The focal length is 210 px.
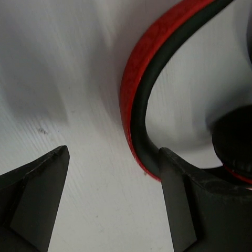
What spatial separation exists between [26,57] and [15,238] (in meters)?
0.105

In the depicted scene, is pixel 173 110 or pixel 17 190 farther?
pixel 173 110

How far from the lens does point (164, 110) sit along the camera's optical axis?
19.1 cm

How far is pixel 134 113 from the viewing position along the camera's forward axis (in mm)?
143

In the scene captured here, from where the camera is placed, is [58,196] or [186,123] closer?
[58,196]

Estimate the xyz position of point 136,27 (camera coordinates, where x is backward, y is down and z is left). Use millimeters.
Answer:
(-143, -68, -7)

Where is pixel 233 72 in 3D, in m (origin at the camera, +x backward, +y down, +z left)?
(-0.195, -0.050, -0.101)

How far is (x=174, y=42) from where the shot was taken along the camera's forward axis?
5.04 inches

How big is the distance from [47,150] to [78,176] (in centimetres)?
4.5

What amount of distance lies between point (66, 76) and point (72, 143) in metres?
0.059

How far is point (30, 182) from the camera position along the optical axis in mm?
89

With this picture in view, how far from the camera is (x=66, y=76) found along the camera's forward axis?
0.477ft

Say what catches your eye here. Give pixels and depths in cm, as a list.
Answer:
- headband [137, 89]: 13.5 cm

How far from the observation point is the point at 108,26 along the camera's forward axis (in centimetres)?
13.7

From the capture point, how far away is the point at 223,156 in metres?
0.187

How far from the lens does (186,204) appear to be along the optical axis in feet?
0.280

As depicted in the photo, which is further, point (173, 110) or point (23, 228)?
point (173, 110)

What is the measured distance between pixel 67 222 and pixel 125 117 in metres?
0.159
